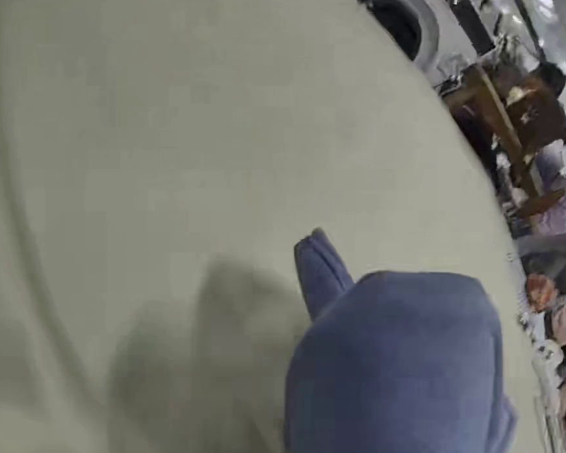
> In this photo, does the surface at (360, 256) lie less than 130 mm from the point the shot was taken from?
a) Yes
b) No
b) No
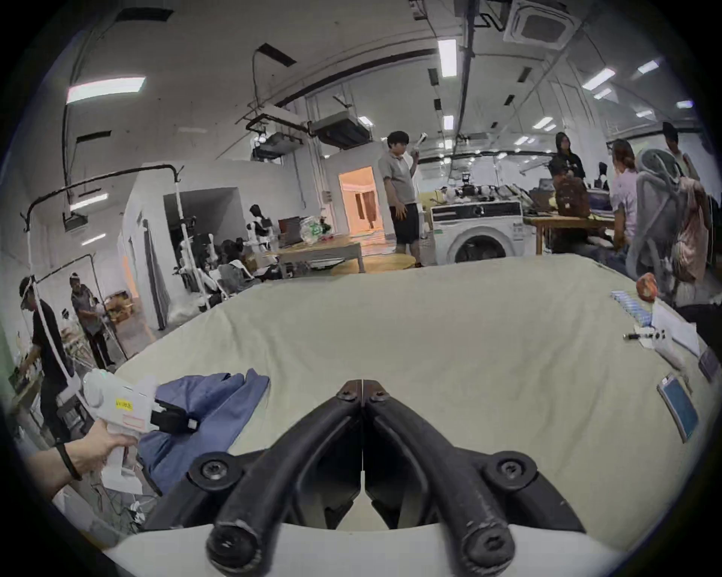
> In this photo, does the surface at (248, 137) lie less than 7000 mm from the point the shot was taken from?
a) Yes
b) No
a) Yes
